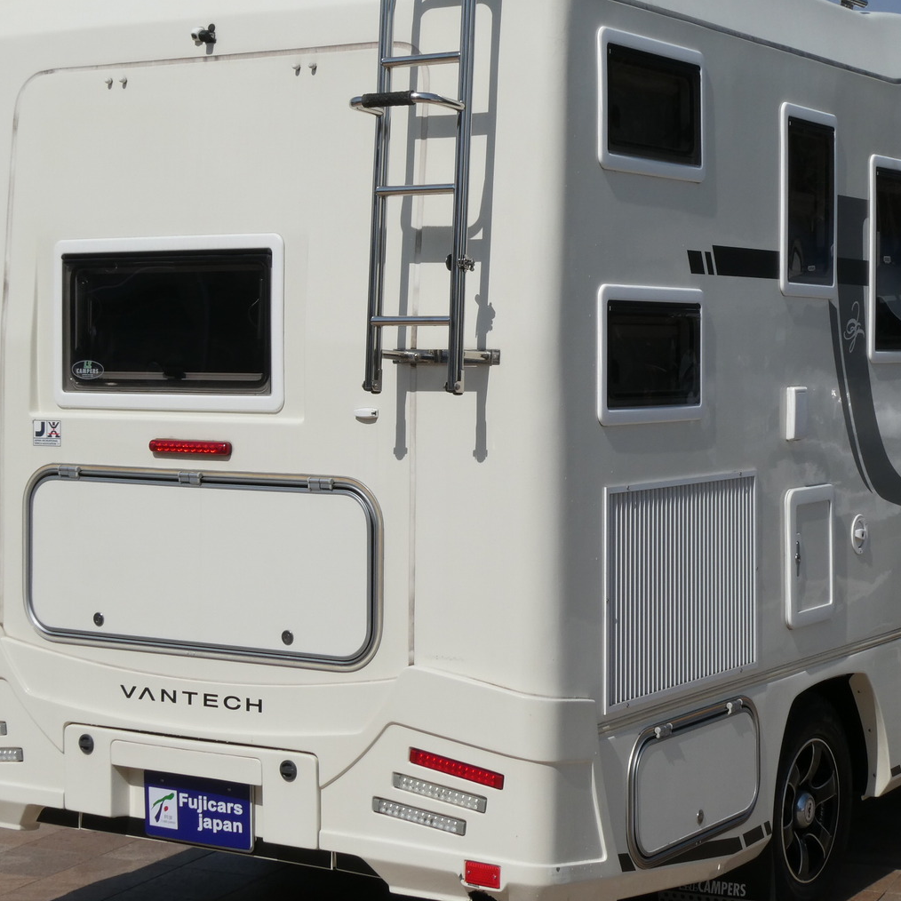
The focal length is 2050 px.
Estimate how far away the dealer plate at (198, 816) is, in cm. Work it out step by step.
Opposite edges: (144, 803), (251, 819)
Physical size ≈ 26.3 cm
Size in the image = √((251 - 144)² + (819 - 803)²) = 108 px
Depth = focal length × physical size / size in the image = 2050 × 26.3 / 108 = 499.2 cm
